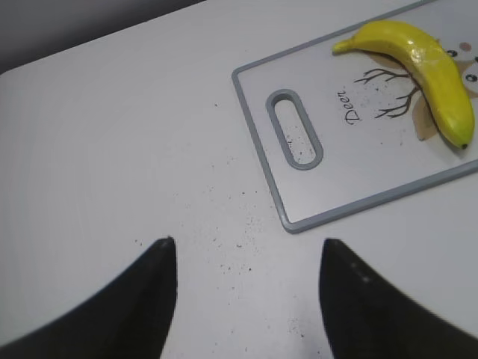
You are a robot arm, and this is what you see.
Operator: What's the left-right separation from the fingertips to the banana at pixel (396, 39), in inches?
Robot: right 6.4
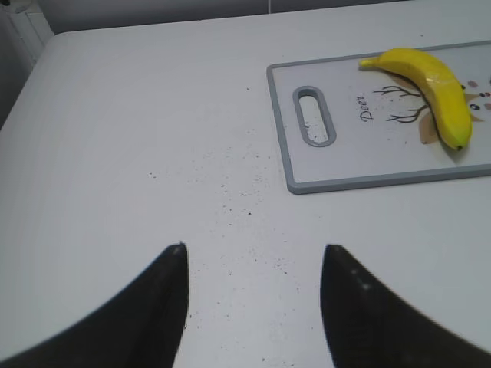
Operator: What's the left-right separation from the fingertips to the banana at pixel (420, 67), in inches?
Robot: right 8.2
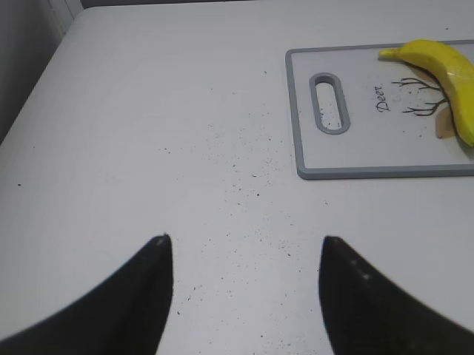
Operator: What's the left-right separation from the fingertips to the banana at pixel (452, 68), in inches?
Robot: right 9.8
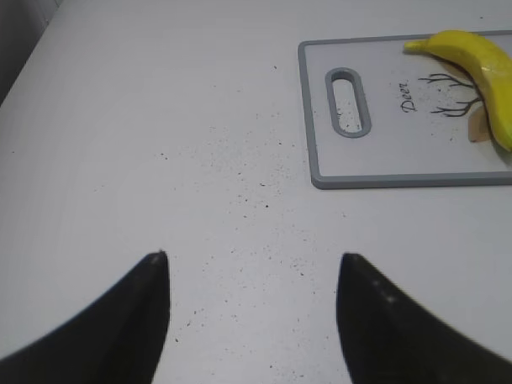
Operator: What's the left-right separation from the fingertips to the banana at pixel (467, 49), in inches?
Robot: right 9.3
